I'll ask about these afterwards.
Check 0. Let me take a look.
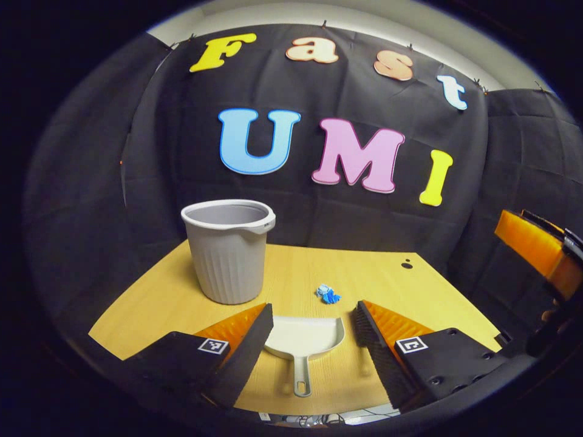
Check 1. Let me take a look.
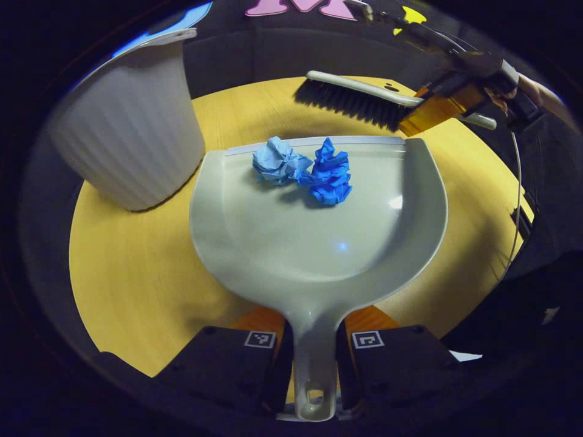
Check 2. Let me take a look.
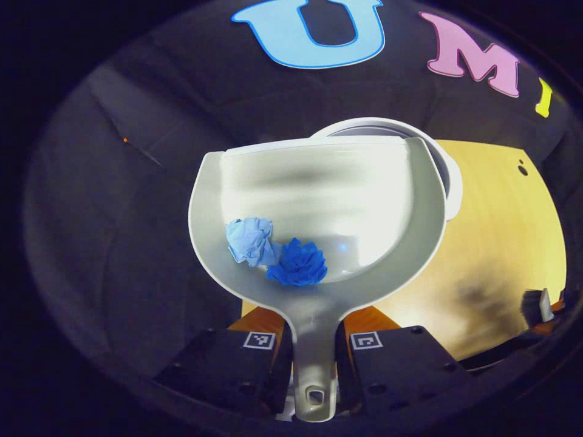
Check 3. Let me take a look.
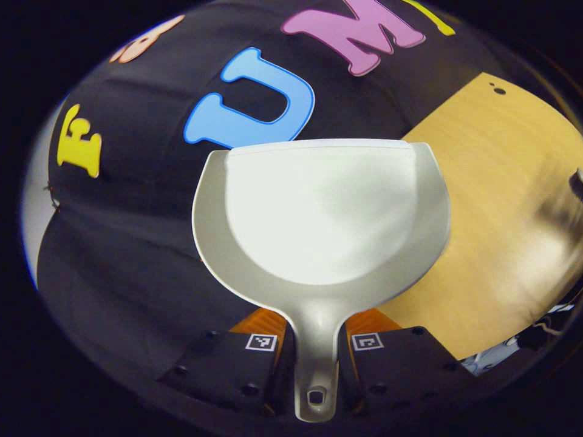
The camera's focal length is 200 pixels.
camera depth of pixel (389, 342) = 6.0 centimeters
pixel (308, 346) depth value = 9.0 centimeters
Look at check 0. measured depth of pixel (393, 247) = 77.9 centimeters
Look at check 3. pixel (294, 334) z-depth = 9.5 centimeters
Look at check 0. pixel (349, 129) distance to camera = 61.9 centimeters
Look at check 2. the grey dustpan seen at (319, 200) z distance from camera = 15.2 centimeters
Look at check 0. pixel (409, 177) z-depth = 66.1 centimeters
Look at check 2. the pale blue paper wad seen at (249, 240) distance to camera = 14.7 centimeters
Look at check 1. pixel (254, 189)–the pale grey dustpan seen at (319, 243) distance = 7.6 centimeters
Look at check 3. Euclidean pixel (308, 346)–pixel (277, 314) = 3.0 centimeters
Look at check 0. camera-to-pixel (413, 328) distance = 7.7 centimeters
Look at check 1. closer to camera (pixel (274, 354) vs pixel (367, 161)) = pixel (274, 354)
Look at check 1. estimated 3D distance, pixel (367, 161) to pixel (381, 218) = 5.8 centimeters
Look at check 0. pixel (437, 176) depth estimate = 64.6 centimeters
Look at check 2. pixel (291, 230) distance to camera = 15.2 centimeters
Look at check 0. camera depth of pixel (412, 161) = 63.7 centimeters
